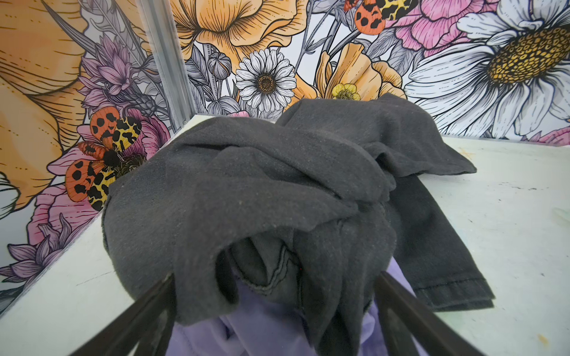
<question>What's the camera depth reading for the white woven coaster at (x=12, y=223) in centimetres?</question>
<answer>I don't see a white woven coaster.</answer>
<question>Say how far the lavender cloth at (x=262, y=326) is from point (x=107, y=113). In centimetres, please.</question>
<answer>Estimated: 35.3 centimeters.</answer>
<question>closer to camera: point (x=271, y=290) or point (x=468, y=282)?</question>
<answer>Point (x=271, y=290) is closer to the camera.</answer>
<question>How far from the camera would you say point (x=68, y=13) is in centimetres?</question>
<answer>Roughly 24.2 centimeters.</answer>
